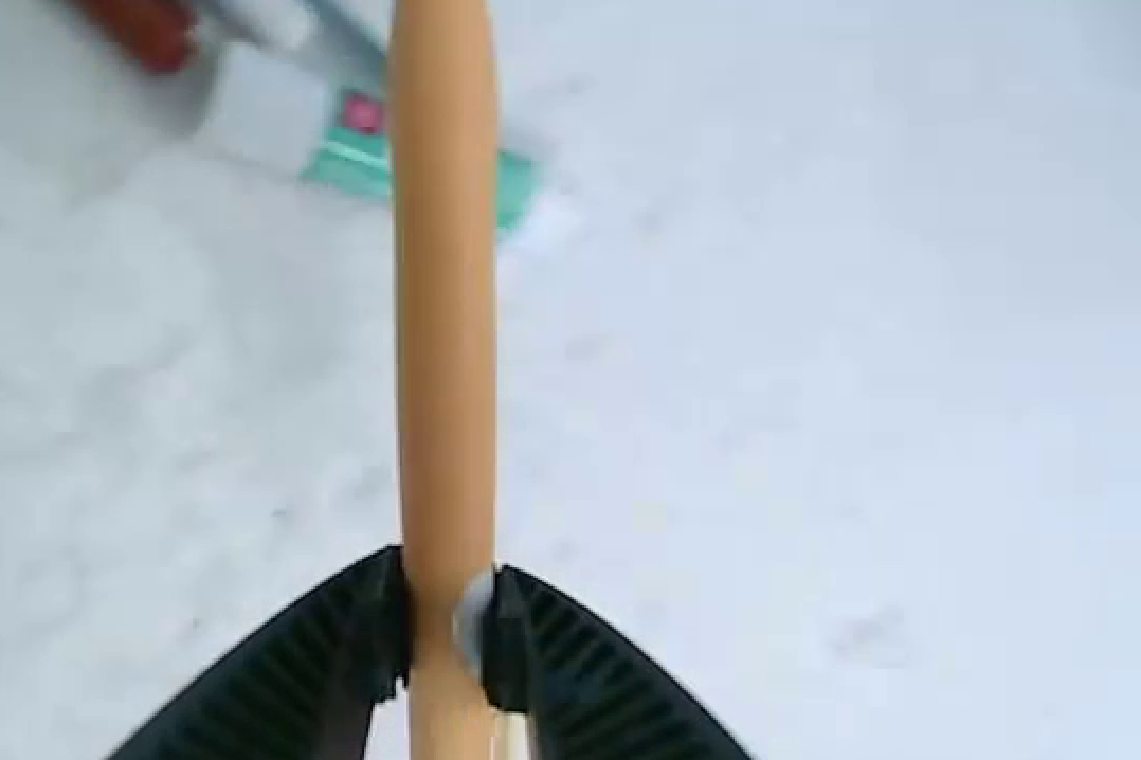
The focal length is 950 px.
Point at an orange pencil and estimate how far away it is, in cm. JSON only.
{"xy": [445, 299], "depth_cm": 11.7}
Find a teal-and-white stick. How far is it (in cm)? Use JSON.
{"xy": [354, 136], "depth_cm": 21.2}
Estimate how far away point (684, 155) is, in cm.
27.3
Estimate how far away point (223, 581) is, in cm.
22.9
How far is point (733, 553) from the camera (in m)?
0.300
